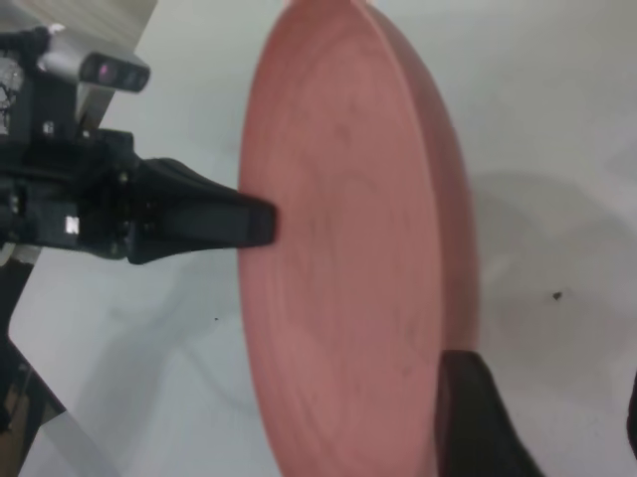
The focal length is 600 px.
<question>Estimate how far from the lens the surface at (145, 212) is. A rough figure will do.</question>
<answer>approx. 31 centimeters</answer>
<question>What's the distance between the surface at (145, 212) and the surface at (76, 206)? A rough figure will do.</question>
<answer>approx. 3 centimeters</answer>
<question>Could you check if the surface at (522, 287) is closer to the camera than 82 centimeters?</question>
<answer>yep</answer>
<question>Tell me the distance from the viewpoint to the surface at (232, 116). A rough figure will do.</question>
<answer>approx. 60 centimeters</answer>
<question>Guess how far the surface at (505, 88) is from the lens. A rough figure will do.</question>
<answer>approx. 39 centimeters</answer>
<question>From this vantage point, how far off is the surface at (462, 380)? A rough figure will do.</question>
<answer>approx. 11 centimeters</answer>
